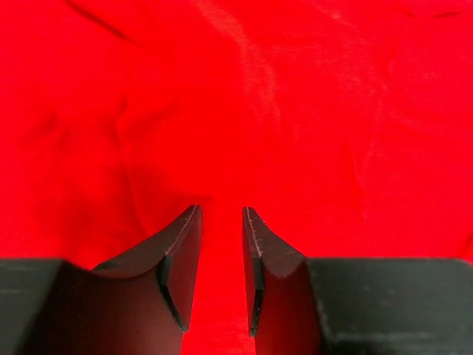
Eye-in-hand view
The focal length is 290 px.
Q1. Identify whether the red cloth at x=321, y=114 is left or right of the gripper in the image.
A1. right

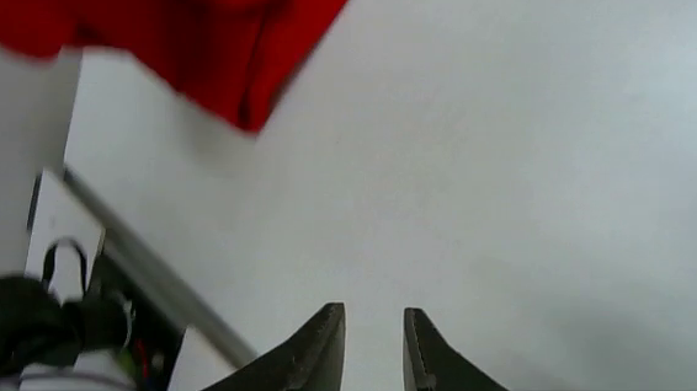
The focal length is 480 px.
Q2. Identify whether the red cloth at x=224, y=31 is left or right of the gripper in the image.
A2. left

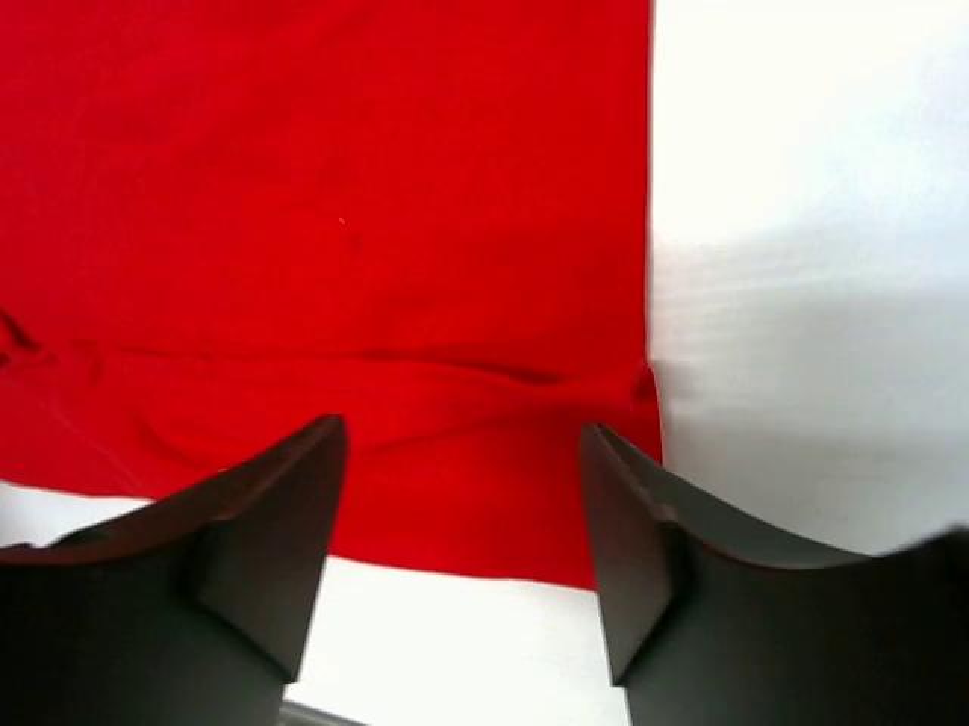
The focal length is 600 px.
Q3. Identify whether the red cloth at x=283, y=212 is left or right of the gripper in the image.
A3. left

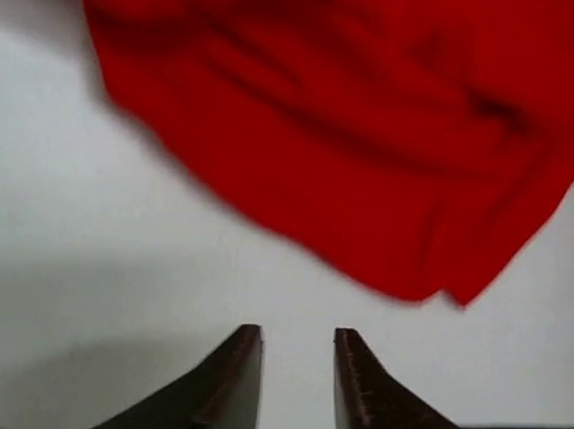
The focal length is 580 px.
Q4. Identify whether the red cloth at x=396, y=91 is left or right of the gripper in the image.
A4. right

